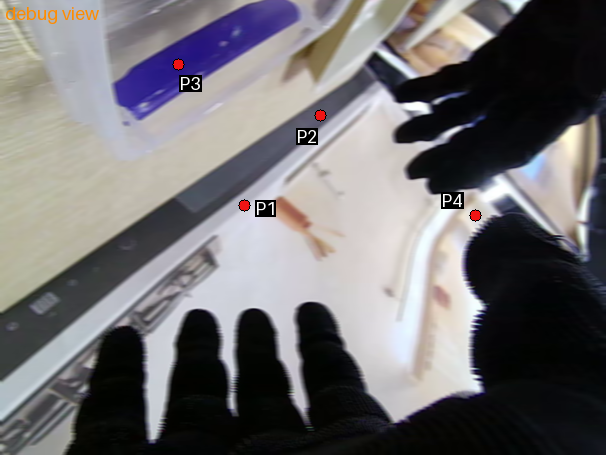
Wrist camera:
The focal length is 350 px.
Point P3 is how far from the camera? Roughly 22.0 cm from the viewpoint.
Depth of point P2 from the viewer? It's roughly 80.7 cm from the lens.
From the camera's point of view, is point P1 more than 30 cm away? Yes.
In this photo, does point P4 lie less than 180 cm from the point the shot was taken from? Yes.
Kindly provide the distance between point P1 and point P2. About 32.2 cm, straight-line.
